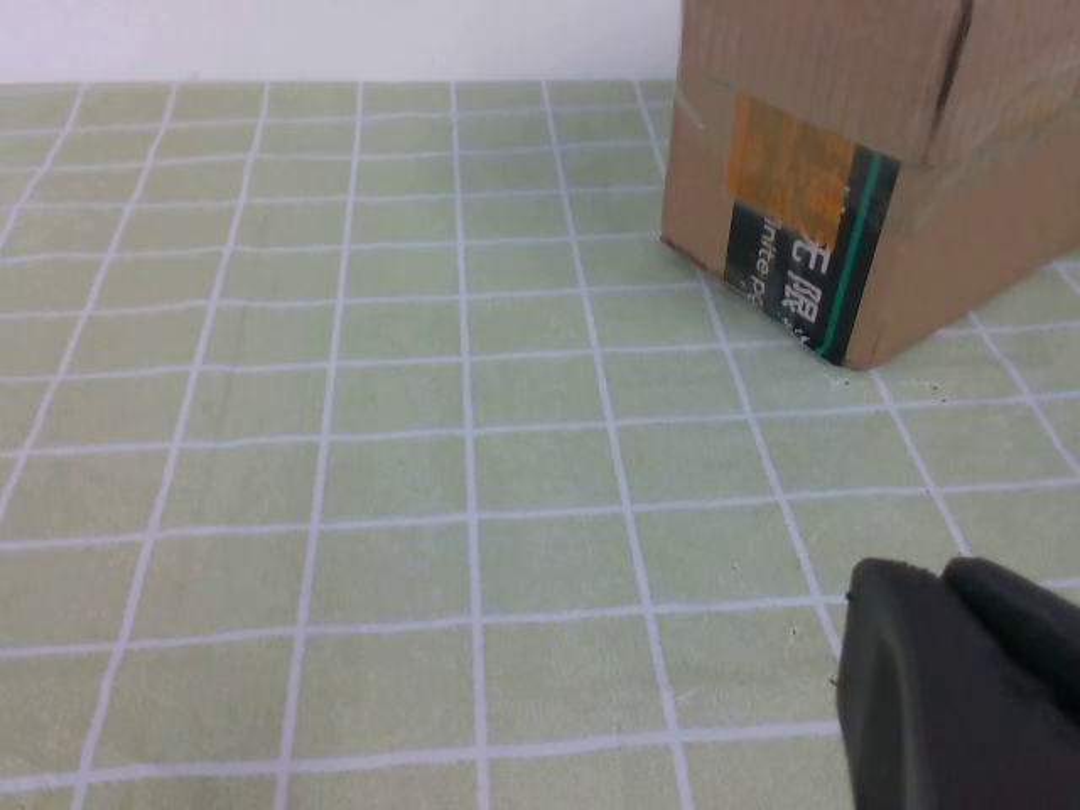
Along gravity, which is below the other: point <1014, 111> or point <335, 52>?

point <335, 52>

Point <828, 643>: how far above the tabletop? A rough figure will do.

0 millimetres

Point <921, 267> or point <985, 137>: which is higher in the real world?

point <985, 137>

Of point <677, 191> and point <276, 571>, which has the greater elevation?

point <677, 191>

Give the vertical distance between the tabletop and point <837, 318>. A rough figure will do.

20 millimetres

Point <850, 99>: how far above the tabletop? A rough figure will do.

98 millimetres

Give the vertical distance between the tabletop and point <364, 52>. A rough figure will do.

18 millimetres

